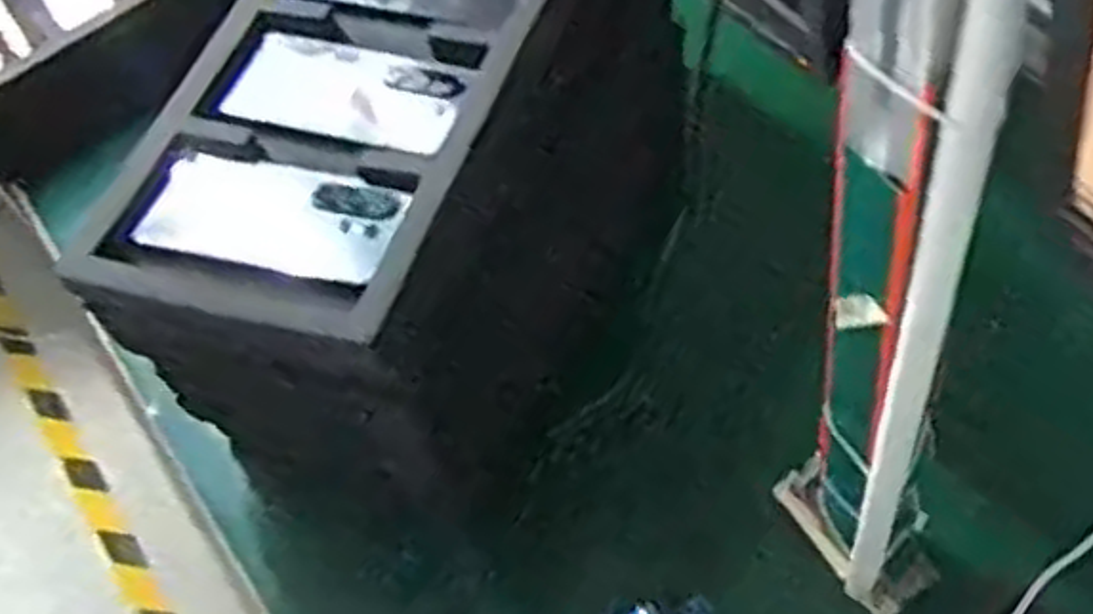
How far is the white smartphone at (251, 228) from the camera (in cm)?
74.2
